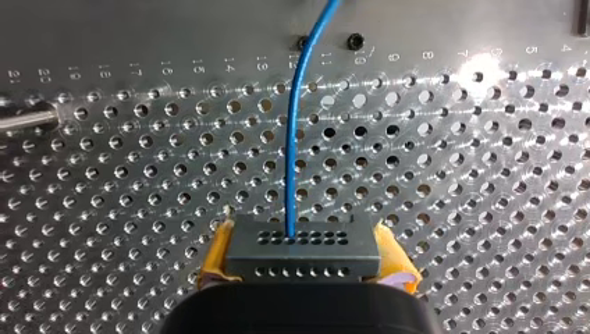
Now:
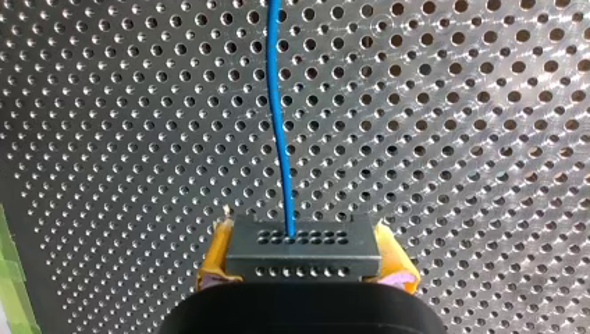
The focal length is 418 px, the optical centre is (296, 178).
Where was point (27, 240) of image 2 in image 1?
out of view
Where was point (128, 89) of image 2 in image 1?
out of view
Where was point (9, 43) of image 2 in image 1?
out of view
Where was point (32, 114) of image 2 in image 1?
out of view
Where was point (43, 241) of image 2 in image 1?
out of view
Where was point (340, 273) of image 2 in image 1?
moved
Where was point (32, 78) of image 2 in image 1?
out of view
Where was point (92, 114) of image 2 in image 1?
out of view
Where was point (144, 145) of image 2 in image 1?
out of view
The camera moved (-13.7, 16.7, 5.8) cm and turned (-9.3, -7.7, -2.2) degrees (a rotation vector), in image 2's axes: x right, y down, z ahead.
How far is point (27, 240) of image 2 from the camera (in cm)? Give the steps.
In image 1: out of view, so can't triangulate
Estimated depth ≈ 43.8 cm
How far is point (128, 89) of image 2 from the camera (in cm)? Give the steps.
In image 1: out of view, so can't triangulate
Estimated depth ≈ 34.6 cm
